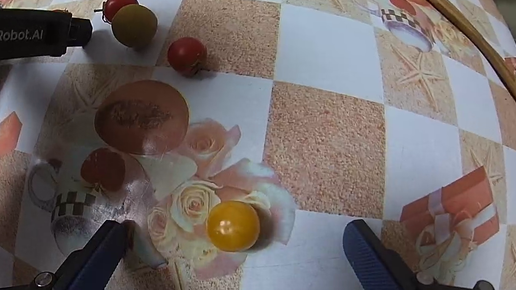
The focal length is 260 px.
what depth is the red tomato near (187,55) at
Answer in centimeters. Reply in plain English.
The z-distance from the camera to the red tomato near (187,55) is 11.8 centimeters.
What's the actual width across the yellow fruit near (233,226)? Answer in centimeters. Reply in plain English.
The true width of the yellow fruit near (233,226) is 2.0 centimeters.
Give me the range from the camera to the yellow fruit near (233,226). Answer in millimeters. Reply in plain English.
Along the camera's viewing axis, the yellow fruit near (233,226) is 94 millimeters out.
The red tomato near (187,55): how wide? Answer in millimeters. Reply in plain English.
Width-wise, the red tomato near (187,55) comes in at 19 millimeters.
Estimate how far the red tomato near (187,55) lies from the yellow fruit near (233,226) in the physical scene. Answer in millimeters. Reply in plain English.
In the real scene, the yellow fruit near (233,226) and the red tomato near (187,55) are separated by 81 millimeters, point to point.
